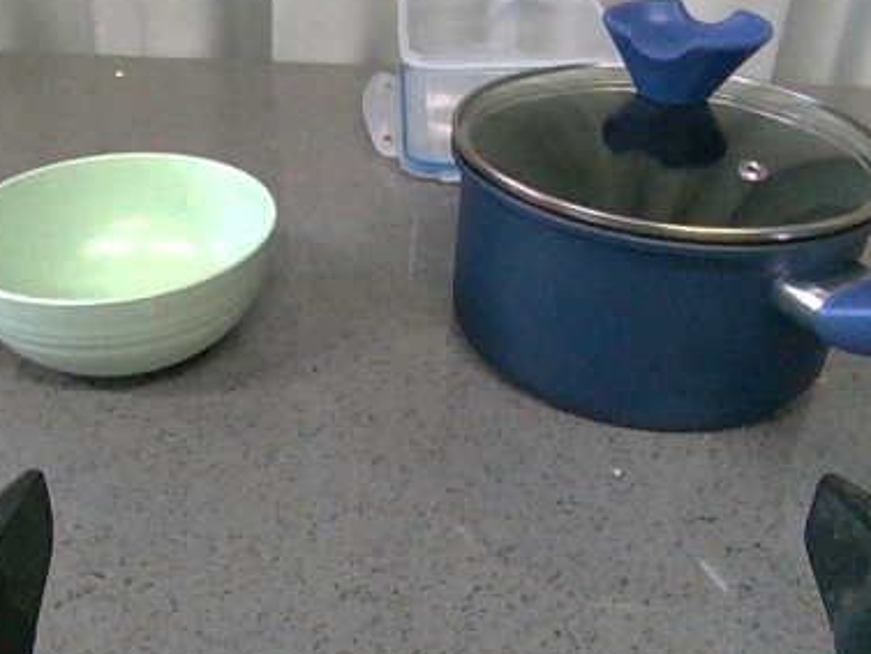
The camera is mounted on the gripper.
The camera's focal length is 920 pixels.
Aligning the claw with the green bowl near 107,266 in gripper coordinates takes 117 mm to the left and 138 mm down.
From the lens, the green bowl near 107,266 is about 434 mm away.
